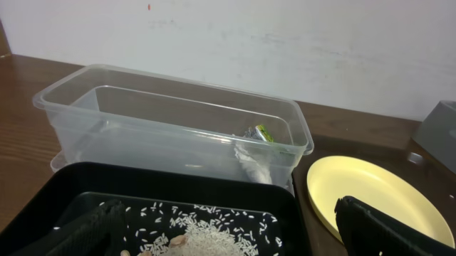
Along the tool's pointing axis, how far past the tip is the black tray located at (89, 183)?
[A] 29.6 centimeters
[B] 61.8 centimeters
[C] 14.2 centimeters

C

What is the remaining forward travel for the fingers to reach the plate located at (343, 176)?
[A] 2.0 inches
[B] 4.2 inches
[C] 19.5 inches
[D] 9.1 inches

D

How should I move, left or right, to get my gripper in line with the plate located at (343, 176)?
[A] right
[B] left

A

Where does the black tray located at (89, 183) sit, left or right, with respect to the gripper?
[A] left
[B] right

A

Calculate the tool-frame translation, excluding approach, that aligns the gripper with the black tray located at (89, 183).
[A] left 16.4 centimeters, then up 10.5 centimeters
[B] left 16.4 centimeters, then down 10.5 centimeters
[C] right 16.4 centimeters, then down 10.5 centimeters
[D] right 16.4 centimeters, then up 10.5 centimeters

B

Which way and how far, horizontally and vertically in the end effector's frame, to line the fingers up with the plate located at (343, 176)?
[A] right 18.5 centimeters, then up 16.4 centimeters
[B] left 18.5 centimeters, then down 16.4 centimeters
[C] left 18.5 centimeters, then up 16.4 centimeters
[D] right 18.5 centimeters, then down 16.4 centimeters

D

